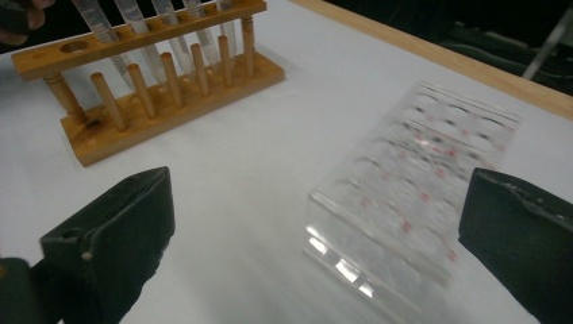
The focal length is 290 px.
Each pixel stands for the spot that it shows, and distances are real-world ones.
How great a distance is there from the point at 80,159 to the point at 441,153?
29.5 cm

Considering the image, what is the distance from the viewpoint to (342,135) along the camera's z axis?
1.000ft

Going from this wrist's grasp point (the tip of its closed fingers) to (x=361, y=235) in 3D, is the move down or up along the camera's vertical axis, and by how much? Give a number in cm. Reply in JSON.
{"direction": "down", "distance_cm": 3.3}

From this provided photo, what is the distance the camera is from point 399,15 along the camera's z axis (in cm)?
143.2

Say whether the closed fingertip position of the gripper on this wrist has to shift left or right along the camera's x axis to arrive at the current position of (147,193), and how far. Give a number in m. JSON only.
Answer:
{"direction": "left", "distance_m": 0.042}

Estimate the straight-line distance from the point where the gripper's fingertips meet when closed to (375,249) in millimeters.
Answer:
72

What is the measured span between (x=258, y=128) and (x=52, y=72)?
18.1 centimetres

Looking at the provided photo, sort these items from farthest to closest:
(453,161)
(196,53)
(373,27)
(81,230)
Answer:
(373,27), (196,53), (453,161), (81,230)

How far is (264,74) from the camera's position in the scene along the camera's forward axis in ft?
1.162

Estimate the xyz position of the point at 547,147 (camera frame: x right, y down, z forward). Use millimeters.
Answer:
(265, -14, 295)

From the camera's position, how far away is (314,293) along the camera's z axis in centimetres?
19.7

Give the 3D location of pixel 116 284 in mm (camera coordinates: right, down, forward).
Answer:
(-35, 26, 61)

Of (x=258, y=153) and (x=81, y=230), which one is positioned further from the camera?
(x=258, y=153)

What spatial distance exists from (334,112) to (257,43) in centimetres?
19.2

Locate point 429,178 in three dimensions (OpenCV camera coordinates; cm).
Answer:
(8.7, 1.0, 17.7)

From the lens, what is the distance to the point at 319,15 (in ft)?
1.693

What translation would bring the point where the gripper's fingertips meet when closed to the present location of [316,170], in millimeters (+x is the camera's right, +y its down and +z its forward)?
(20, 2, 159)

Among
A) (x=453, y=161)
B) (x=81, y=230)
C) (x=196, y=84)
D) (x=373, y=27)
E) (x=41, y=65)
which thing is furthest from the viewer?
(x=373, y=27)

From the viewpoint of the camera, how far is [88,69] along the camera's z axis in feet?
1.281

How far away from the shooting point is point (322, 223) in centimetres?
17.4

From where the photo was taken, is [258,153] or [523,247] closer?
[523,247]

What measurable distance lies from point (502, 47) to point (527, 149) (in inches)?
75.26

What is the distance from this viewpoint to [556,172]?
27.3 centimetres

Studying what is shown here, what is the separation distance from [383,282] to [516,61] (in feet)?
6.623

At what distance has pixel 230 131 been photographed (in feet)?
1.008

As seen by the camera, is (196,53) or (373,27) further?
(373,27)

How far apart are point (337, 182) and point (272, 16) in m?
0.435
